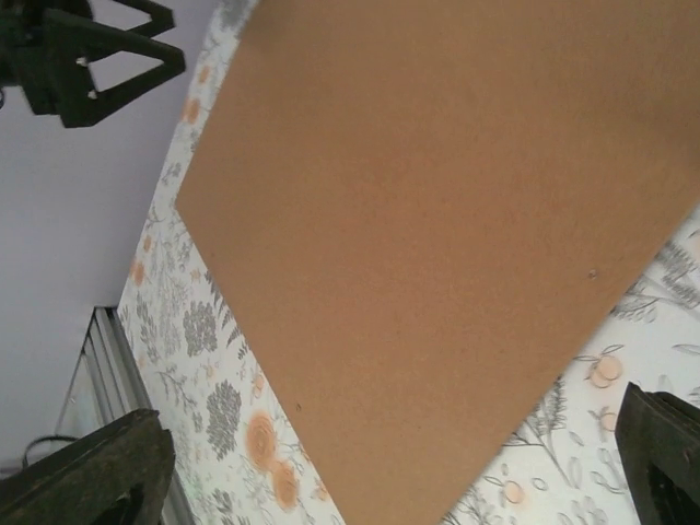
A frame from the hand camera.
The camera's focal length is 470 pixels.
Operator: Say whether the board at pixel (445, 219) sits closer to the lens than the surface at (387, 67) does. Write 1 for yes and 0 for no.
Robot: 1
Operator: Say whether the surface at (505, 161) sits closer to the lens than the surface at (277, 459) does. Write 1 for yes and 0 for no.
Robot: 1
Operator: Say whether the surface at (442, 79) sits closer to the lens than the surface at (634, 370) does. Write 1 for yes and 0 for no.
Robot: 0
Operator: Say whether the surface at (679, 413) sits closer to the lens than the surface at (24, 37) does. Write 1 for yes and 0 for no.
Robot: 1
